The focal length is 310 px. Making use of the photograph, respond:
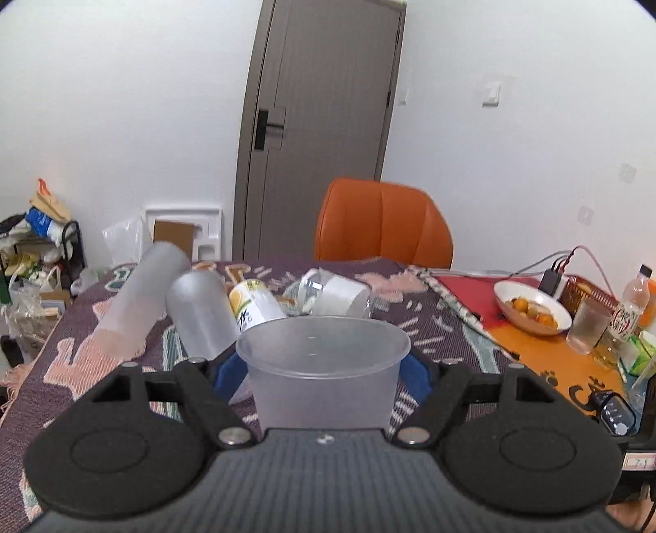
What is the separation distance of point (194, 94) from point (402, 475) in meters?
1.69

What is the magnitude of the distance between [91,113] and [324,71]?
4.238 feet

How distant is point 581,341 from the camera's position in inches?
16.81

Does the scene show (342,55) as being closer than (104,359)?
No

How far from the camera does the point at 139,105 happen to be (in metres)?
1.19

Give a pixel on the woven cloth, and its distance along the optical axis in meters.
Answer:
[431,328], 0.454 meters

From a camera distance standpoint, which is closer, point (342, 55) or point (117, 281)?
point (117, 281)

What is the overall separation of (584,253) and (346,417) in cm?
90.1

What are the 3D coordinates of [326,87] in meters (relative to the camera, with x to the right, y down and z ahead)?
(0.016, -1.001, 1.420)

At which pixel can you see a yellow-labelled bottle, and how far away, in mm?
(254, 306), 339 mm

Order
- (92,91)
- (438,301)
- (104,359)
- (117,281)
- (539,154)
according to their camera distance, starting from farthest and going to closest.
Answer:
(92,91) > (539,154) > (438,301) > (117,281) > (104,359)

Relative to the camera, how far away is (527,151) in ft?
2.56

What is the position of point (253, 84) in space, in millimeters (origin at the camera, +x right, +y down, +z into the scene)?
(-362, -973, 1322)

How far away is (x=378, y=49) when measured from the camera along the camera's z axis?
137.1 cm

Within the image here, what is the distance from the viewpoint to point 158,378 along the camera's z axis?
0.09 metres

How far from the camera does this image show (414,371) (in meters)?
0.12

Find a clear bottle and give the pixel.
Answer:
[336, 293]

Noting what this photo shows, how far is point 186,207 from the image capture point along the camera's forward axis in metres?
1.49

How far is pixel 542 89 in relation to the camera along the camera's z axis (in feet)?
2.16

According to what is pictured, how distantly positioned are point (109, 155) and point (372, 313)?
1.59 m
